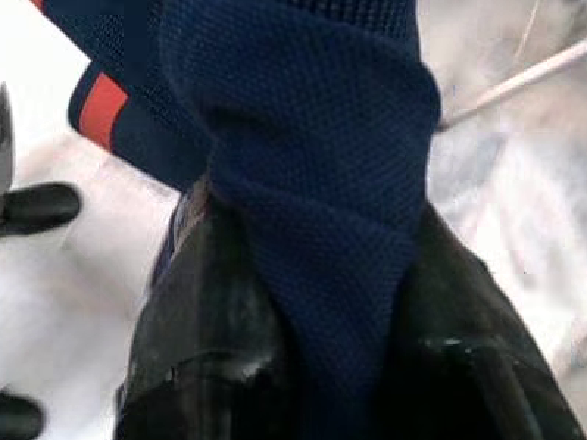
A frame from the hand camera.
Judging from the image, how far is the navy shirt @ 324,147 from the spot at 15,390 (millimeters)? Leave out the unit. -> 807
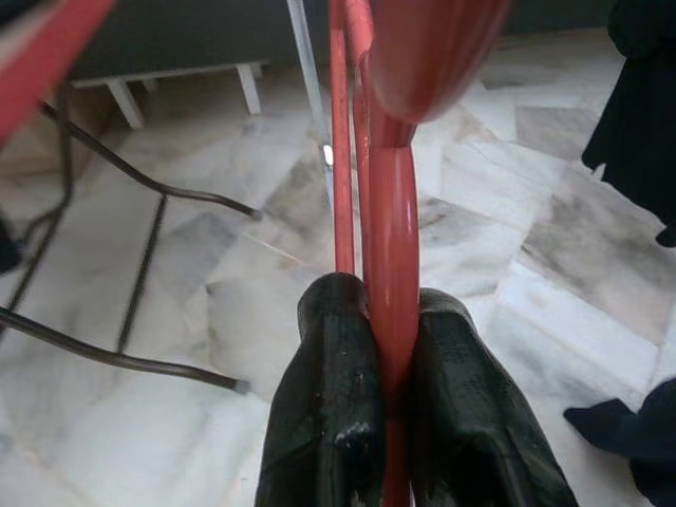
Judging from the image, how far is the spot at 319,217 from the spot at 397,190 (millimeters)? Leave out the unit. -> 992
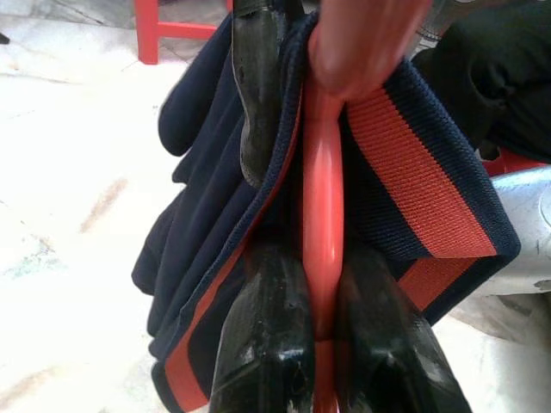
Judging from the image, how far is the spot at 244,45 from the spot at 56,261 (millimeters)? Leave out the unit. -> 845
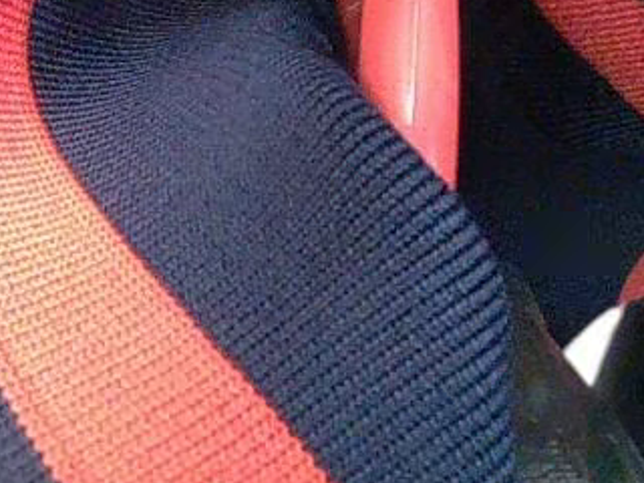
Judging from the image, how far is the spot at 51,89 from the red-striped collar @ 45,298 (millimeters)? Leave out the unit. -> 21
